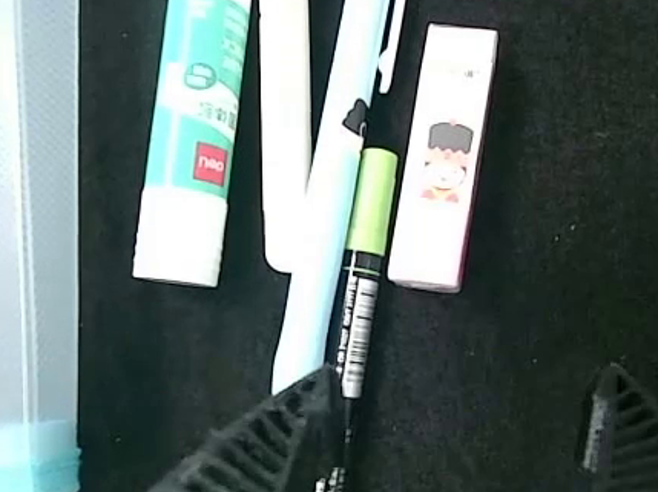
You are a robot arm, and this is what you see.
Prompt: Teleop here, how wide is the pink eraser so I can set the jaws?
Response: About 0.016 meters across.

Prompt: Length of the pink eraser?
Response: Around 0.060 meters, longest side.

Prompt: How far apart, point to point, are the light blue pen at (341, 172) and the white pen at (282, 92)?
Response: They're about 0.027 meters apart.

